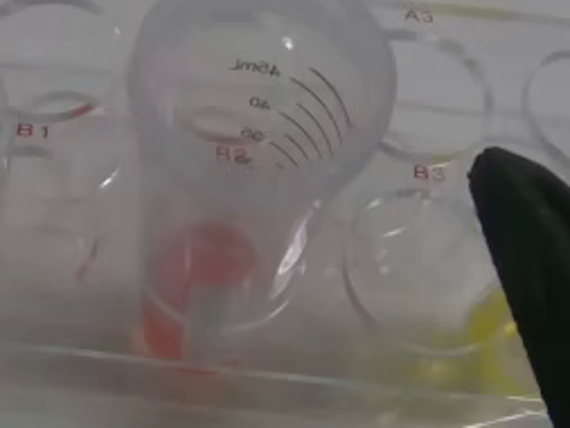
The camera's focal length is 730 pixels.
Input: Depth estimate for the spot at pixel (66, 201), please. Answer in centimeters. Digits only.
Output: 19.8
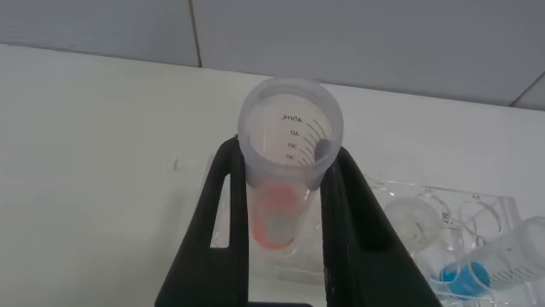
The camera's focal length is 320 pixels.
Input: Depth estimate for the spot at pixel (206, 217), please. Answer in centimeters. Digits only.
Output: 8.9
